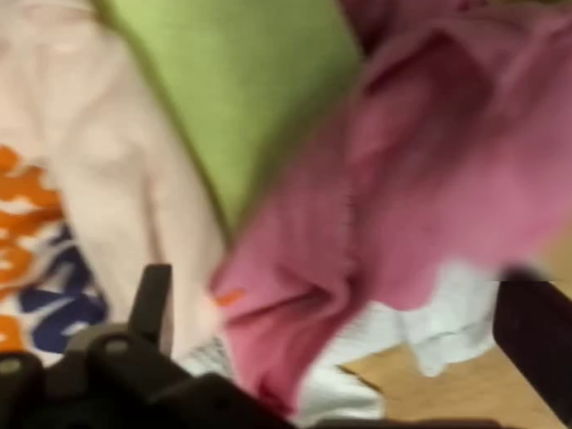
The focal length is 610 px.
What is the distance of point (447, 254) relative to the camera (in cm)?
21.1

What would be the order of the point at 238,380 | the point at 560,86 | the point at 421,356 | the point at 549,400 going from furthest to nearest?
the point at 421,356 → the point at 238,380 → the point at 560,86 → the point at 549,400

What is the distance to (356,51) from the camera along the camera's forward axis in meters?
0.21

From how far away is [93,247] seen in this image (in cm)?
20.4

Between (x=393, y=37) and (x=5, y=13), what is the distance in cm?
13.2

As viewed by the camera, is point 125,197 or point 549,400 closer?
point 549,400

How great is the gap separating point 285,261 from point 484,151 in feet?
0.25

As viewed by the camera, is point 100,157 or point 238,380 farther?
point 238,380

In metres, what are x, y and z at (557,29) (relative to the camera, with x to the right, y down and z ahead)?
(0.078, -0.054, 0.183)

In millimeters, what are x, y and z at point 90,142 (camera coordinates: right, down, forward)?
(-66, -24, 197)

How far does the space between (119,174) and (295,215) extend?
61mm

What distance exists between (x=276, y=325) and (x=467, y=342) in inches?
5.12

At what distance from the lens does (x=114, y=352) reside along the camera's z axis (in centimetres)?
11.0

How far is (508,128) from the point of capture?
18.6 centimetres

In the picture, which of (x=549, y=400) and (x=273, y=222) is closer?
(x=549, y=400)

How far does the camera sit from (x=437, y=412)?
14.23 inches

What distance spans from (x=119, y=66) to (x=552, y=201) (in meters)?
0.15

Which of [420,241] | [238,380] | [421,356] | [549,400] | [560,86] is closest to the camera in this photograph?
[549,400]

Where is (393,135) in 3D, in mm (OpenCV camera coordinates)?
(34, -25, 197)

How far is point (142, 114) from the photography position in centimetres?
19.9

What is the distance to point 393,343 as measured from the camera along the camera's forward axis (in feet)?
1.05

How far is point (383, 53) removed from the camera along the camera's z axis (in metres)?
0.19

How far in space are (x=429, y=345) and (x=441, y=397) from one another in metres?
0.05
